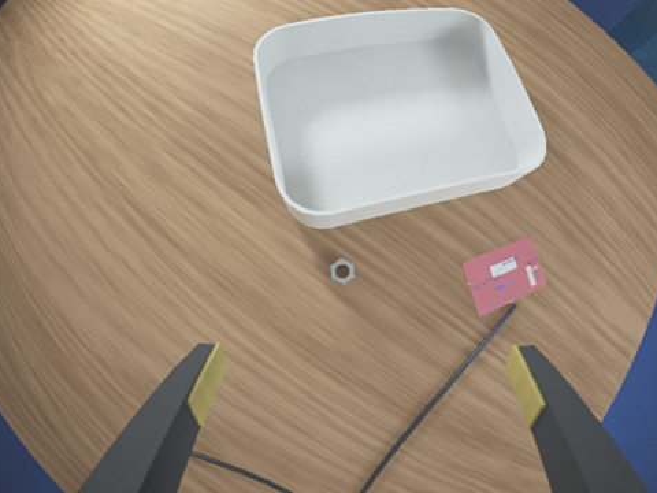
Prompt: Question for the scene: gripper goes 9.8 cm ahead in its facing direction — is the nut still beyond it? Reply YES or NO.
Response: YES

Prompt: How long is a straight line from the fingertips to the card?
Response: 24.9 cm

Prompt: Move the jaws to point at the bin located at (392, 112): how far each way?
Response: 2.4 cm right, then 5.8 cm up

